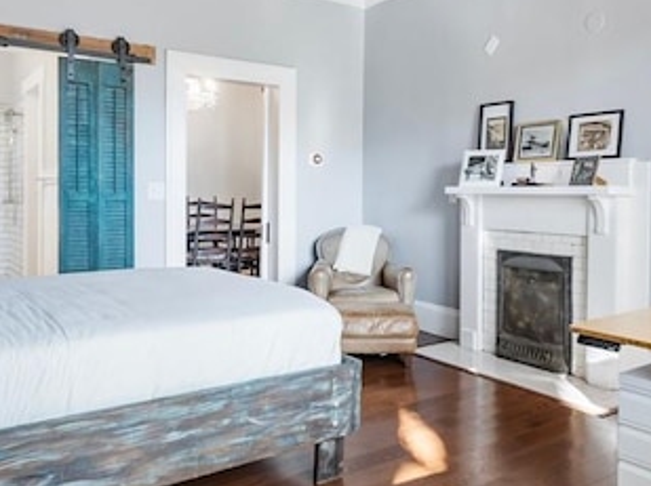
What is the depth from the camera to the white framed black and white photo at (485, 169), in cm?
463.9
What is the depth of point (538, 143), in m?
4.340
